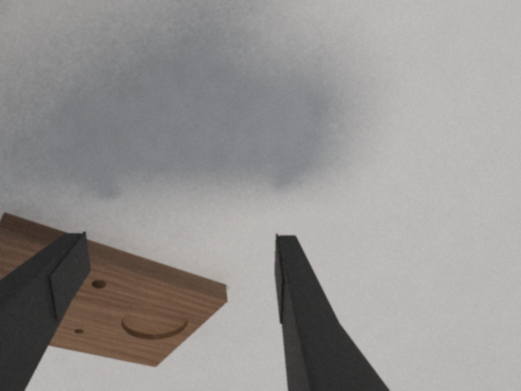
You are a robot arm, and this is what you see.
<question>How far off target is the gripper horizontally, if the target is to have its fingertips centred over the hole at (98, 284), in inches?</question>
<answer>2.8</answer>
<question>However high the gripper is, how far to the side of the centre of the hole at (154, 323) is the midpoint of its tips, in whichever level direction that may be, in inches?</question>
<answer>3.8</answer>
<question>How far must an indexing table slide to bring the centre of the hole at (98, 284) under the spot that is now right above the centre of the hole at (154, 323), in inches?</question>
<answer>1.7</answer>
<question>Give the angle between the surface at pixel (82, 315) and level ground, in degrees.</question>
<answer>0</answer>
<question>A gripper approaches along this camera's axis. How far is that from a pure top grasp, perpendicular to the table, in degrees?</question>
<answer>44</answer>
